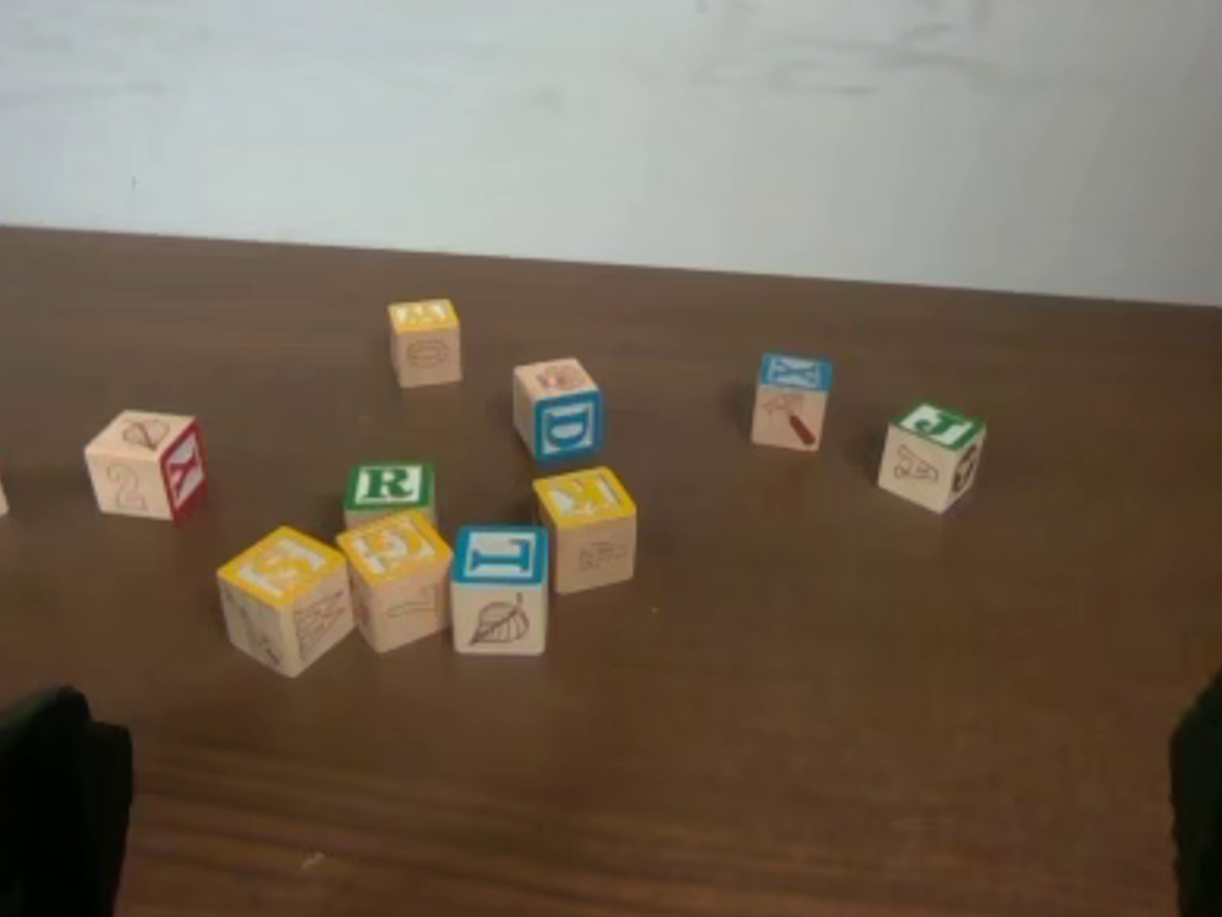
left or right: which way does the yellow block at (x=285, y=565) go to reach the blue-faced cube at (x=502, y=553)? Answer: Right
Is the blue-faced cube at (x=502, y=553) less broad than 7 cm? Answer: Yes
